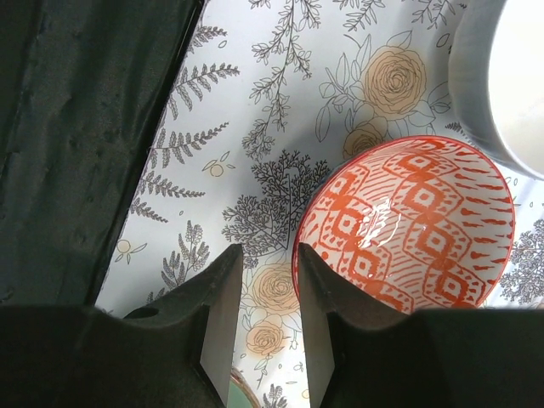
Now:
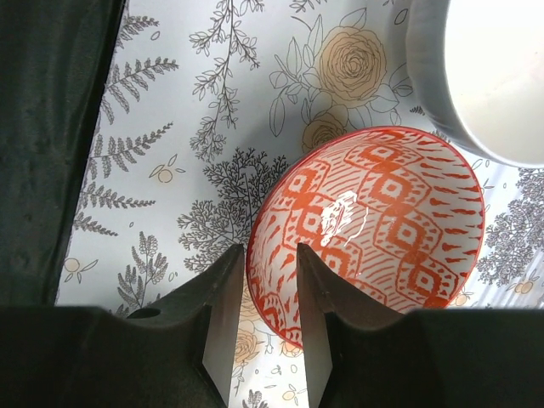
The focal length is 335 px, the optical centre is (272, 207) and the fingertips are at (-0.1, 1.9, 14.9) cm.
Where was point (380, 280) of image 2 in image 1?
[408, 283]
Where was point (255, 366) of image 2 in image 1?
[279, 361]
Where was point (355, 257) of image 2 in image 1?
[385, 261]
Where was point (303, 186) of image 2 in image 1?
[343, 189]
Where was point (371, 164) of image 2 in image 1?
[407, 173]
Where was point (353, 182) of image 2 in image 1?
[388, 189]
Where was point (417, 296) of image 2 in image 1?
[444, 300]
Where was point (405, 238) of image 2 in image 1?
[434, 245]
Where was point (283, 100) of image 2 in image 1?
[329, 109]
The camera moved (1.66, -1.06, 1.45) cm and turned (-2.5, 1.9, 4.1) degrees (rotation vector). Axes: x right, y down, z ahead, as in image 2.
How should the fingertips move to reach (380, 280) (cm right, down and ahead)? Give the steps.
In image 1: (408, 283)
Lens distortion: small
Without the rotation = (408, 283) rotated by (2.5, -1.9, -4.1) degrees = (399, 258)
Shift in y = 258 - 280 = -22 px
Pixels from centre = 258 - 207 = 51 px
Depth = (focal length * move down - pixels from centre * move ahead) / shift = (335 * (-1.06) - 51 * 1.45) / (-22) = (-355.1 - 73.95) / (-22) = -429.05 / (-22) = 19.5 cm
Right of the camera = (x - centre x) * depth / focal length = (380 - 272) * 19.5 / 335 = 6.3 cm
Down from the camera = (y - centre y) * depth / focal length = (280 - 207) * 19.5 / 335 = 4.2 cm
Offset = (right, down, depth) - fingertips = (6.3, 4.2, 19.5) - (-0.1, 1.9, 14.9) = (6.4, 2.3, 4.6) cm
Between the fingers? no
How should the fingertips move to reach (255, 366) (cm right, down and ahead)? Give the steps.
In image 1: (279, 361)
Lens distortion: small
Without the rotation = (279, 361) rotated by (2.5, -1.9, -4.1) degrees = (278, 343)
Shift in x = 278 - 255 = 23 px
Pixels from centre = 278 - 272 = 6 px
Depth = (focal length * move right - pixels from centre * move ahead) / shift = (335 * 1.66 - 6 * 1.45) / 23 = (556.1 - 8.7) / 23 = 547.4 / 23 = 23.8 cm
Right of the camera = (x - centre x) * depth / focal length = (255 - 272) * 23.8 / 335 = -1.2 cm
Down from the camera = (y - centre y) * depth / focal length = (366 - 207) * 23.8 / 335 = 11.3 cm
Offset = (right, down, depth) - fingertips = (-1.2, 11.3, 23.8) - (-0.1, 1.9, 14.9) = (-1.1, 9.4, 8.9) cm
Between the fingers? no
